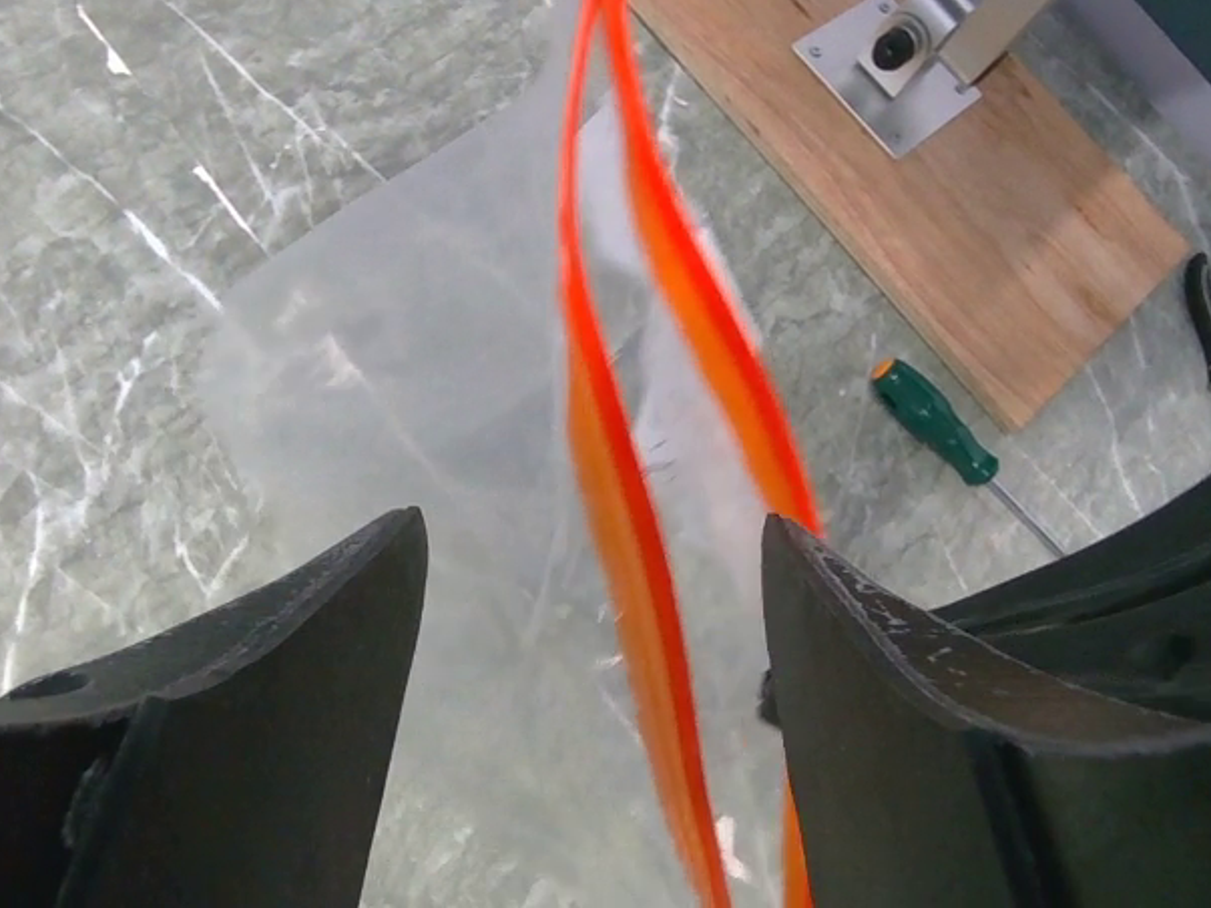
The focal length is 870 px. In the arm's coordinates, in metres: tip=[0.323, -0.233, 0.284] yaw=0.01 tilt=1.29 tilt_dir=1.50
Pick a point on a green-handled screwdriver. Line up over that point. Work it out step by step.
Green-handled screwdriver: at (910, 396)
Where the gripper would land: (456, 689)
Offset right in the picture ≈ 0.231 m
Offset up in the picture ≈ 0.161 m
Picture right, in the arm's axes = (cos(yaw), sin(yaw)) = (cos(0.01), sin(0.01)) = (1.000, 0.010)
Picture up, in the arm's axes = (-sin(yaw), cos(yaw)) = (-0.010, 1.000)
Move = offset right × picture right + offset up × picture up = 0.231 × (1.000, 0.010) + 0.161 × (-0.010, 1.000) = (0.229, 0.163) m
Target = tip + move = (0.323, -0.233) + (0.229, 0.163) = (0.552, -0.070) m
Length of the move = √(0.229² + 0.163²) = 0.281 m
Already lined up (within 0.02 m)? 0.281 ≥ 0.02, so no
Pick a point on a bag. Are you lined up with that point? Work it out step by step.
Bag: at (390, 350)
Where the gripper would land: (456, 689)
Offset right in the picture ≈ -0.046 m
Offset up in the picture ≈ 0.159 m
Picture right, in the arm's axes = (cos(yaw), sin(yaw)) = (cos(0.01), sin(0.01)) = (1.000, 0.010)
Picture up, in the arm's axes = (-sin(yaw), cos(yaw)) = (-0.010, 1.000)
Move = offset right × picture right + offset up × picture up = -0.046 × (1.000, 0.010) + 0.159 × (-0.010, 1.000) = (-0.048, 0.159) m
Target = tip + move = (0.323, -0.233) + (-0.048, 0.159) = (0.275, -0.074) m
Length of the move = √((-0.048)² + 0.159²) = 0.166 m
Lined up (within 0.02 m)? 0.166 ≥ 0.02, so no
